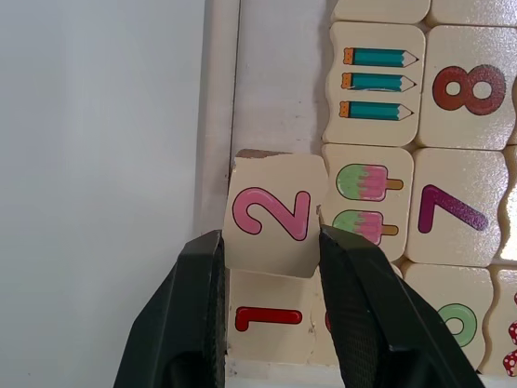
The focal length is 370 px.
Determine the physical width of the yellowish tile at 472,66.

26 millimeters

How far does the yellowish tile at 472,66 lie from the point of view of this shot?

106 millimeters

